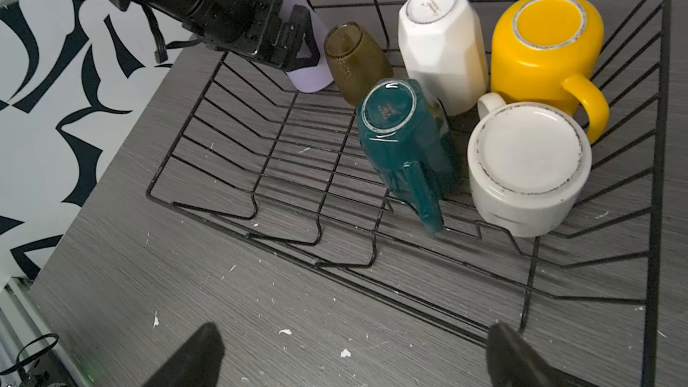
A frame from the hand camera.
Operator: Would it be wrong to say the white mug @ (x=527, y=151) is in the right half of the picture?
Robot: no
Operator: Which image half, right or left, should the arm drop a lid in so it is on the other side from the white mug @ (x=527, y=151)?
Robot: left
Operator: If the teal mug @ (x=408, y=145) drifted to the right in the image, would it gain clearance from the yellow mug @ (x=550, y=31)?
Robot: no
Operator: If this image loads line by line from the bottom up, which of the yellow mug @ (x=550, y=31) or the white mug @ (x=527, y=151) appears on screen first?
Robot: the white mug
